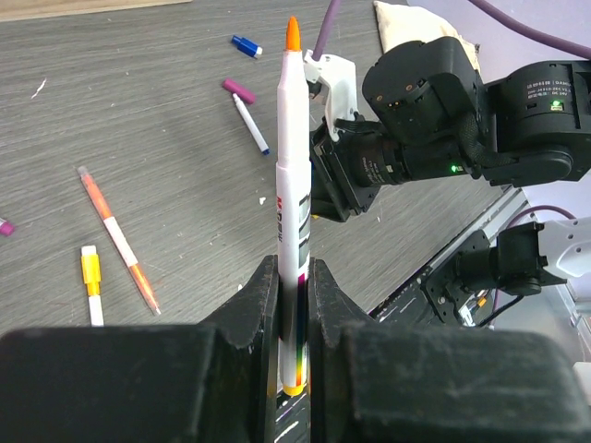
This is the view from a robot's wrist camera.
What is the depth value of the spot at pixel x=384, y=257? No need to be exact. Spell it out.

Fifty-one centimetres

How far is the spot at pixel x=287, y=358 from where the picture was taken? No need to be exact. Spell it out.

Thirteen centimetres

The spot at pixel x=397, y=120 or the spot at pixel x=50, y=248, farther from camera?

The spot at pixel x=50, y=248

